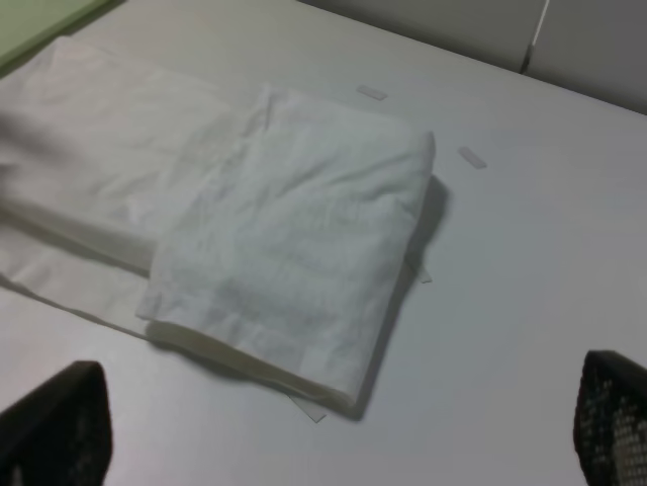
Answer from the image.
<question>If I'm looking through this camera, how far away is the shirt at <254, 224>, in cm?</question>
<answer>39.3 cm</answer>
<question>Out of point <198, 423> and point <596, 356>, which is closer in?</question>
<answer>point <596, 356></answer>
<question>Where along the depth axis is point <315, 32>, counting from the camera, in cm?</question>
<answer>66.1 cm</answer>
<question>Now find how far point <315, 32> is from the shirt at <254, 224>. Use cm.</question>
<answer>34.6 cm</answer>
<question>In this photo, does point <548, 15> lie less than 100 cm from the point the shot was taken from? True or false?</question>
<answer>true</answer>
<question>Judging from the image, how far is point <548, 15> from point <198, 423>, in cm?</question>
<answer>50.8 cm</answer>
